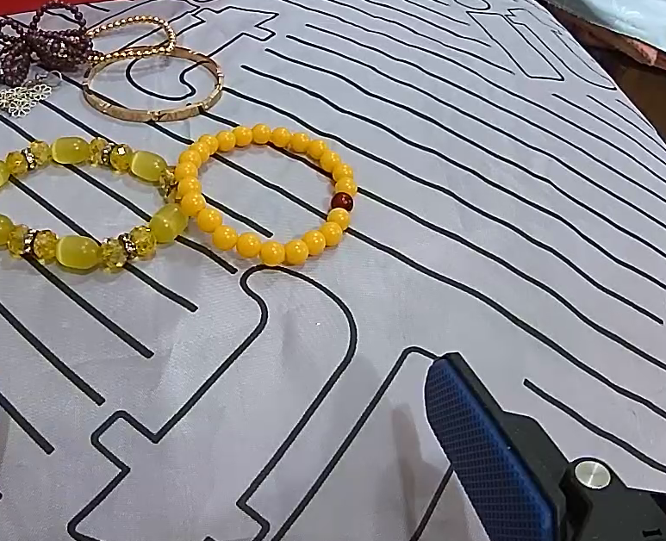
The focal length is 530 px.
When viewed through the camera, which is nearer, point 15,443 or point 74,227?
point 15,443

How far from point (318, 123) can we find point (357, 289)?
0.080 metres

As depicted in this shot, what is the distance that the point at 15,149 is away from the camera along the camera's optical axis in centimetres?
17.4

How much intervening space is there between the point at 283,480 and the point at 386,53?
208mm

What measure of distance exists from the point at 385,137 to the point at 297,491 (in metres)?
0.140

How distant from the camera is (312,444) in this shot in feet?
0.427

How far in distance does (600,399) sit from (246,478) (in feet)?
0.365

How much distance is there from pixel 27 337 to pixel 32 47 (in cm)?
15.0

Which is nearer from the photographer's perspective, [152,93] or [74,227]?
[74,227]

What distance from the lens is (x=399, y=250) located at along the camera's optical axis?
17.4 cm

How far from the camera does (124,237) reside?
15.2cm

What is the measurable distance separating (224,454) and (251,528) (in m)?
0.020

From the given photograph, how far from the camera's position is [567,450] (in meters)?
0.141

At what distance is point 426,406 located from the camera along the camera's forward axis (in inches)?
5.11

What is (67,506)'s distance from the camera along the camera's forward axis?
0.106 m

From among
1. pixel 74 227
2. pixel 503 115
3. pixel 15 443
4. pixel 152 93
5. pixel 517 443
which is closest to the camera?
pixel 517 443

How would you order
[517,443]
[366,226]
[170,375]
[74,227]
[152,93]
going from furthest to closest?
1. [152,93]
2. [366,226]
3. [74,227]
4. [170,375]
5. [517,443]

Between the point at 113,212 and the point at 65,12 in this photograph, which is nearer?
the point at 113,212

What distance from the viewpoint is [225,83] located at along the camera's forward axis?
0.218m

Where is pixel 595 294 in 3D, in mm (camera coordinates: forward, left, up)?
(179, -97, -10)

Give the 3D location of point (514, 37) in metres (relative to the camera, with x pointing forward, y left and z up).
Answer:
(0.292, -0.118, 0.136)

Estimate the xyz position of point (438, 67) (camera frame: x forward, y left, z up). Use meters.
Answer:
(0.252, -0.056, 0.099)

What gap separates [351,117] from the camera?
0.703 ft
